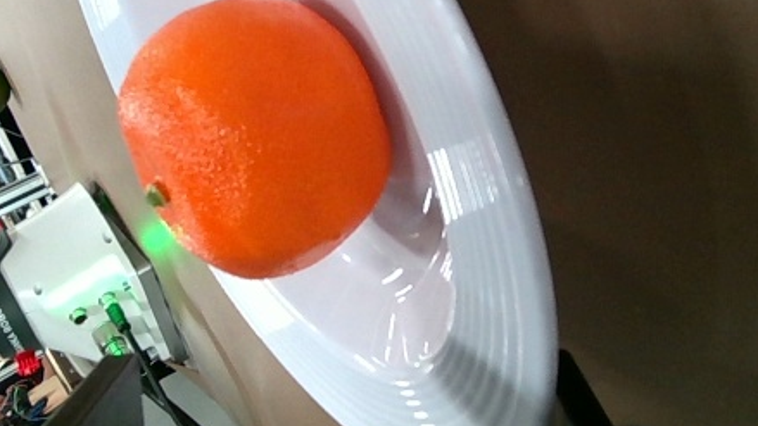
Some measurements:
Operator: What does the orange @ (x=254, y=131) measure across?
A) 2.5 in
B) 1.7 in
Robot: A) 2.5 in
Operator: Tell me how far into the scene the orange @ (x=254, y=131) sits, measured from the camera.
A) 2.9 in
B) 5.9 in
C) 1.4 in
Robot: B) 5.9 in
